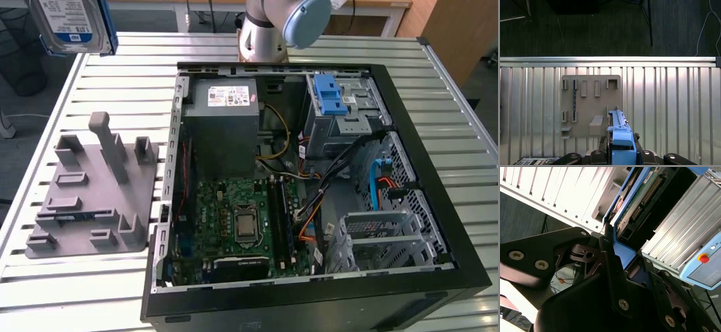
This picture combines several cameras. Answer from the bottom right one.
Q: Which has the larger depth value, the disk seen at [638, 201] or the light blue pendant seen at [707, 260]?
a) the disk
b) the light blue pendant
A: b
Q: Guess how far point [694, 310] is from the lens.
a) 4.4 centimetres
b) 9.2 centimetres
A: b
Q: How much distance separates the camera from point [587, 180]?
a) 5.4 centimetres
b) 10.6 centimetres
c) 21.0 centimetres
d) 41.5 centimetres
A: d
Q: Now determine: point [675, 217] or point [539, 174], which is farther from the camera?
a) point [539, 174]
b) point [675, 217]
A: b
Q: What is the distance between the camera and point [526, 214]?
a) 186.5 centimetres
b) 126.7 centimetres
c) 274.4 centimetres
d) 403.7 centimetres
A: b
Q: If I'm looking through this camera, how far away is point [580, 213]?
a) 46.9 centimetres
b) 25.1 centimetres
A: a
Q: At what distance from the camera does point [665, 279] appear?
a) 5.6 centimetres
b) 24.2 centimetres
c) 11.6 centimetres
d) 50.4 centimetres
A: c
